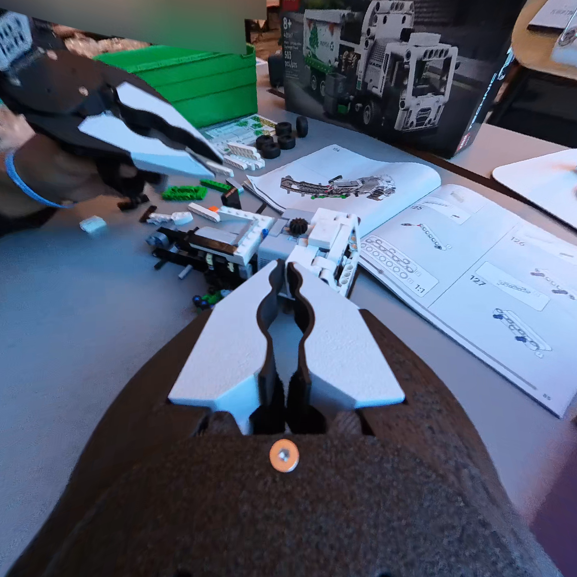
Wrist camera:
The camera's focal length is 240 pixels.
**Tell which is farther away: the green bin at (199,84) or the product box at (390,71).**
Farther: the green bin

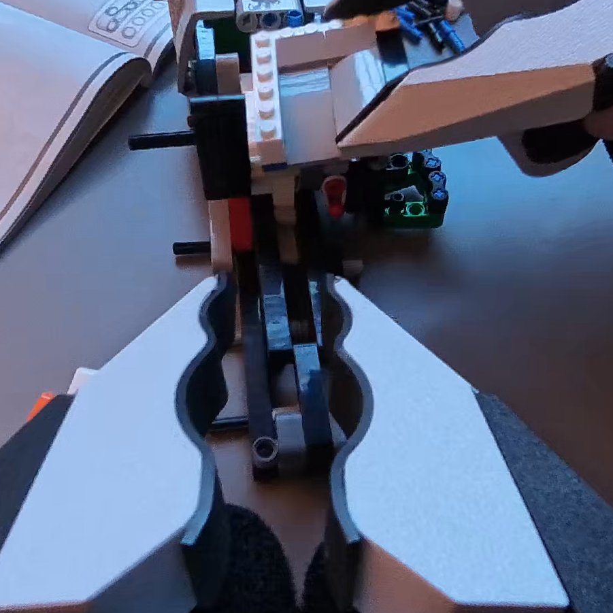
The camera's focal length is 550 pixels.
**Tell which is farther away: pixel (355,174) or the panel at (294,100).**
Farther: pixel (355,174)

